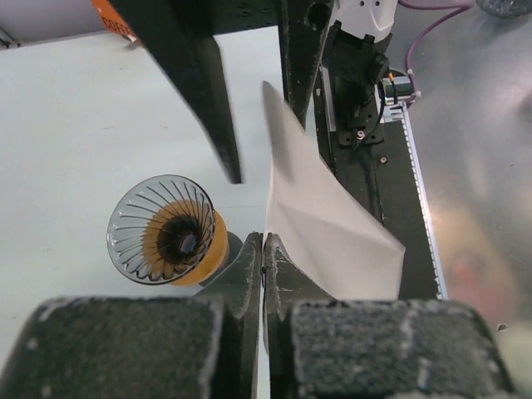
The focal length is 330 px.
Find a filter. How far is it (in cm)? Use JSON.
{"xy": [161, 228], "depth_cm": 37.0}
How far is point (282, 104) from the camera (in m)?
0.138
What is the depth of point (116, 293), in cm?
50.5
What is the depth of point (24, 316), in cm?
51.2
